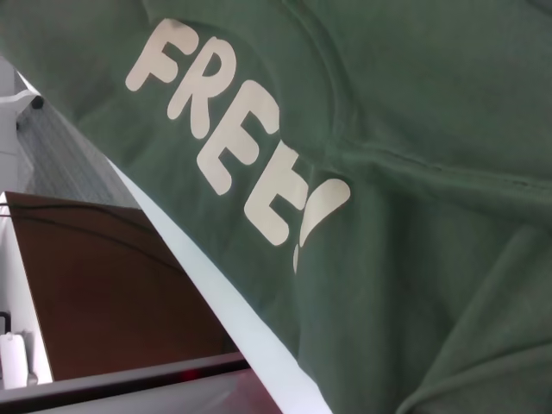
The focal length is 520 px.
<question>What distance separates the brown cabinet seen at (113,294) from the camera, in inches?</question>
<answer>35.4 inches.</answer>
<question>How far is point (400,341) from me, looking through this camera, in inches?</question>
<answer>9.1 inches.</answer>
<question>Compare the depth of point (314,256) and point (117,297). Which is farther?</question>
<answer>Point (117,297).</answer>
